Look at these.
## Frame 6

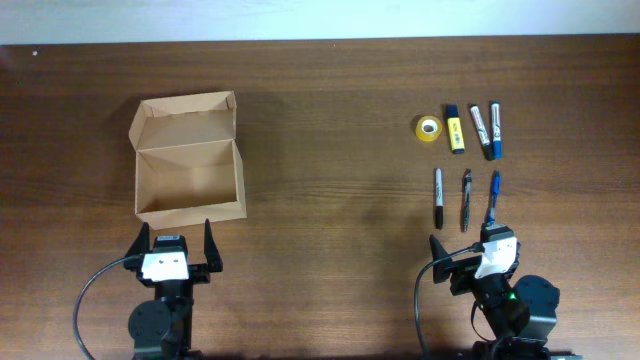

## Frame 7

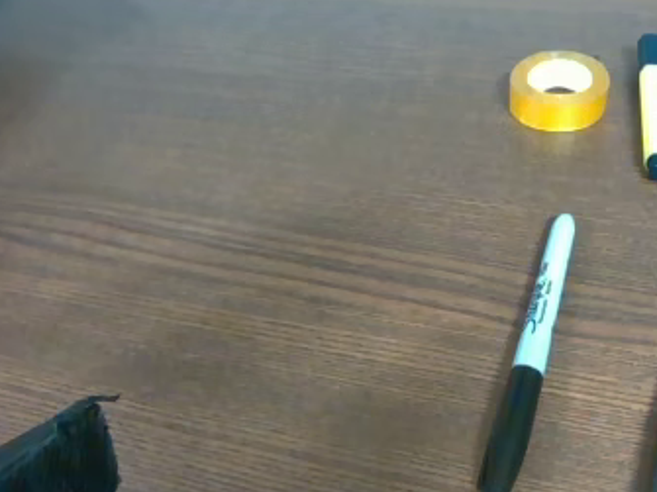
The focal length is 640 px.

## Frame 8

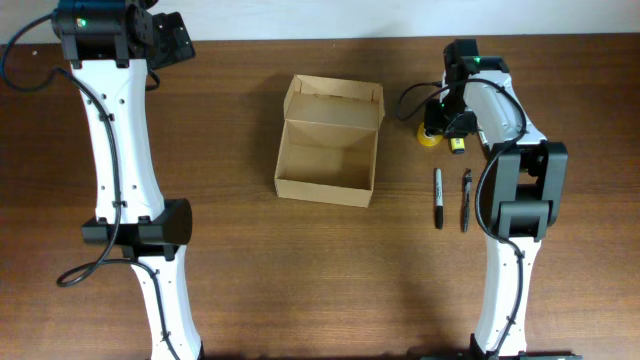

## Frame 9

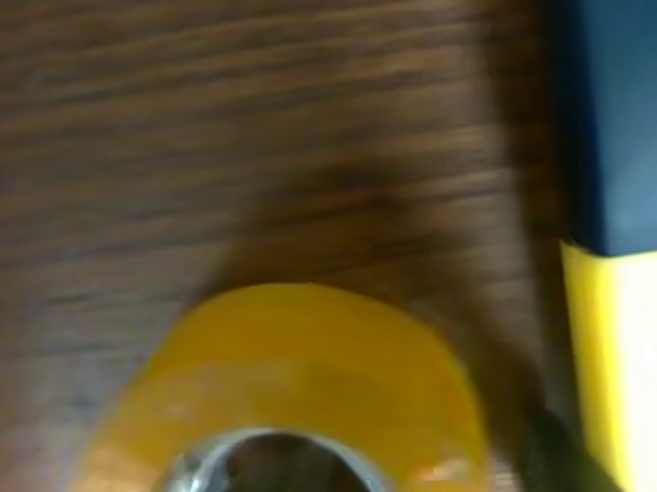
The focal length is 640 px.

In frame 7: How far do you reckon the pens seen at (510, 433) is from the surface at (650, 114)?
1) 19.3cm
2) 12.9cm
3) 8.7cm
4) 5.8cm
1
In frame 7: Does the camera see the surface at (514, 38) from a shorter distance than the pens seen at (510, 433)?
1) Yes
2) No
2
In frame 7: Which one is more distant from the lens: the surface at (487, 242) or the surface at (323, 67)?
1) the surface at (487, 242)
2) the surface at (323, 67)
2
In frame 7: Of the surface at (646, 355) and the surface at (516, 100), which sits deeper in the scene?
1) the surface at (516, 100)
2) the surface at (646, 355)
1
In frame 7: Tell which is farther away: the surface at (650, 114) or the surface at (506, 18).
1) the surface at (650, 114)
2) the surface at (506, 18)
2
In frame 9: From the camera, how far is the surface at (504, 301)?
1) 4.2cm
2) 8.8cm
2
